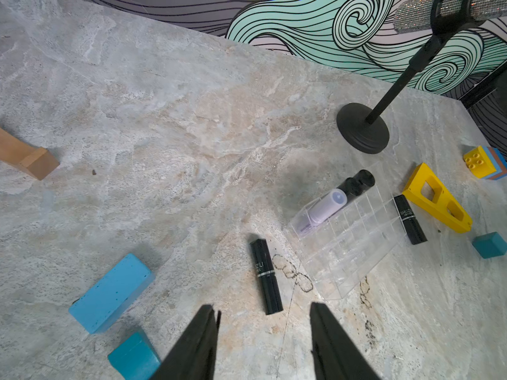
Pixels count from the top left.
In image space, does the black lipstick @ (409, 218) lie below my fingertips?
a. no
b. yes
a.

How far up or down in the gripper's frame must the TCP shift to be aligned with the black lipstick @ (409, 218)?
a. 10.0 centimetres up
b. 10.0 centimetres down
b.

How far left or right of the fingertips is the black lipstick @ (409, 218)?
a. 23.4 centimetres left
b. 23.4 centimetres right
b.

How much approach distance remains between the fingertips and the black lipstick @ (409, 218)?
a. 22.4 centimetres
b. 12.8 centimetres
a.

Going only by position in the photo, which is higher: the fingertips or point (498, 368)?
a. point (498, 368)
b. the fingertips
b.

